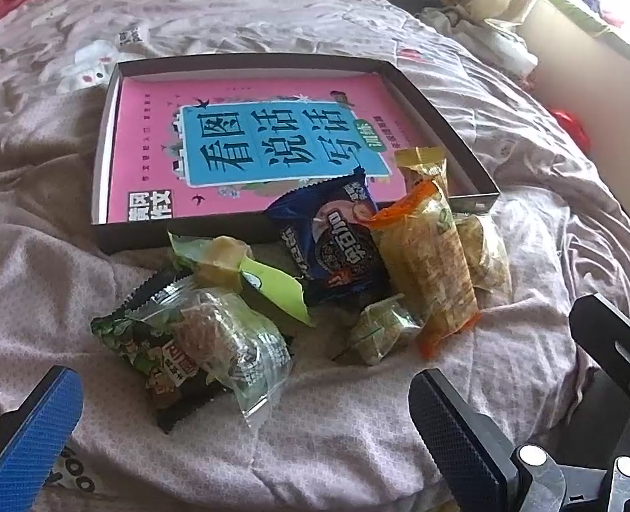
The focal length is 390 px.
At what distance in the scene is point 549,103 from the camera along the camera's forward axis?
1.484 meters

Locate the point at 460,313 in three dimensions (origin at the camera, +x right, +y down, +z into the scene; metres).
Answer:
(0.091, 0.035, 0.231)

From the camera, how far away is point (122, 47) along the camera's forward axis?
0.403 metres

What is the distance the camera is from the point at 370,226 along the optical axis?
8.43 inches

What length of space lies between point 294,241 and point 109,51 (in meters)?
0.380

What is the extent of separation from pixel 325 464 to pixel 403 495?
0.050 m

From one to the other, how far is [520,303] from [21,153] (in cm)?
40.1

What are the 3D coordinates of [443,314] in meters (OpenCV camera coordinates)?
(0.076, 0.034, 0.222)

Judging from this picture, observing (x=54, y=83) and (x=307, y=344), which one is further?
(x=54, y=83)

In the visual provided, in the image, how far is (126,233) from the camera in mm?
210

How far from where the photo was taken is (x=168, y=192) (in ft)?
0.872

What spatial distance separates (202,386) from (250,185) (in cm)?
15.8

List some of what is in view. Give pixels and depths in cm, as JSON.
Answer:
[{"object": "shallow box", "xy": [481, 197], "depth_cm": 29.0}]

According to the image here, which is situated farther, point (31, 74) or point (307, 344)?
point (31, 74)

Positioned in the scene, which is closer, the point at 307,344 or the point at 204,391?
the point at 204,391

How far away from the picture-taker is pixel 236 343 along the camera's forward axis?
0.517ft

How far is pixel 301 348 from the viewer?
0.712 feet

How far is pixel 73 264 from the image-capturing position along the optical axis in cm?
19.1
